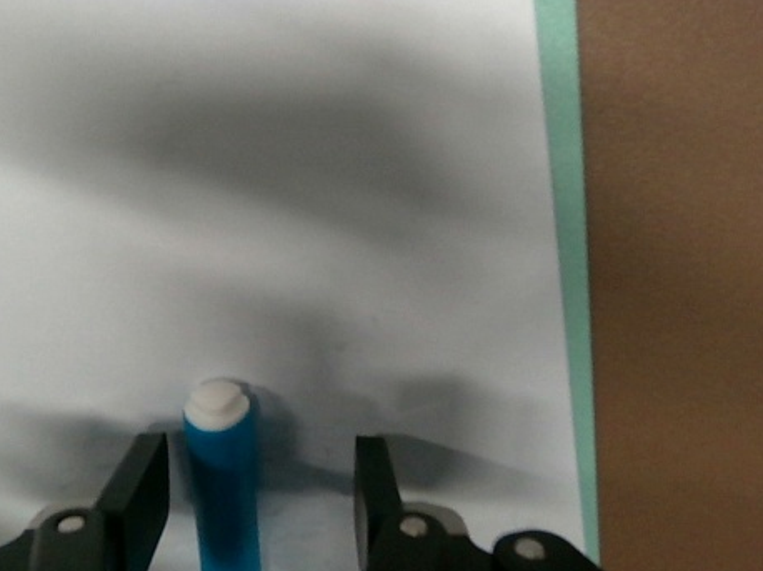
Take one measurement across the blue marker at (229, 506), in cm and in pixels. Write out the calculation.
Real size ≈ 1.5 cm
Edges: (193, 508), (256, 506)
Apparent size = sqrt((256 - 193)^2 + (508 - 506)^2) = 63 px
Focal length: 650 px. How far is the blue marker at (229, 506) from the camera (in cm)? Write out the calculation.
Distance from the camera = focal length * real size / apparent size = 650 * 1.5 / 63 = 15.5 cm
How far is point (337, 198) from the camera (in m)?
0.143
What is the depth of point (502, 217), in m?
0.143
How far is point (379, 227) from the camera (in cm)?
14.4
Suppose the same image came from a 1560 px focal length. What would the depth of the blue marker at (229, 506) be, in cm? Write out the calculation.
Distance from the camera = focal length * real size / apparent size = 1560 * 1.5 / 63 = 37.1 cm
